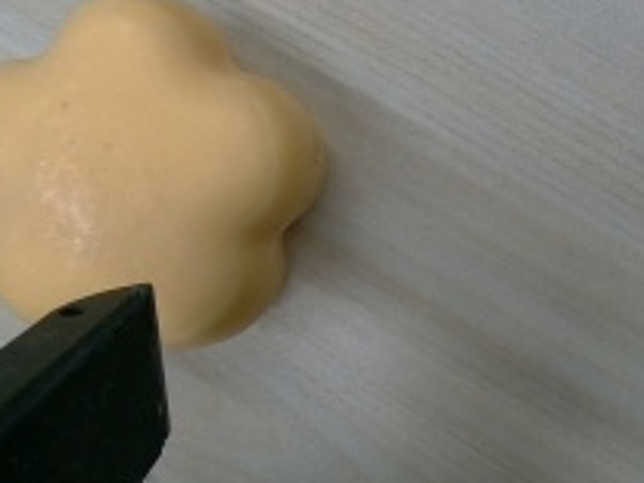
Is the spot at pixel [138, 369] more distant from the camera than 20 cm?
no

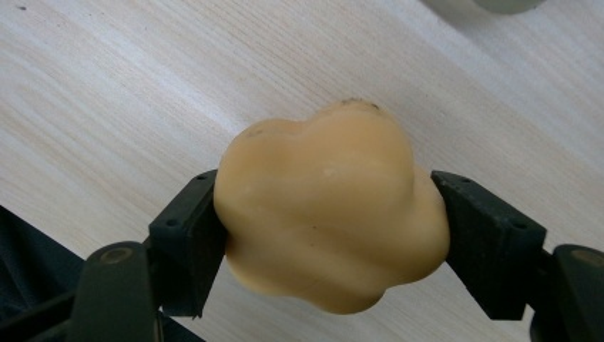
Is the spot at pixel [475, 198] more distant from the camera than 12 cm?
no

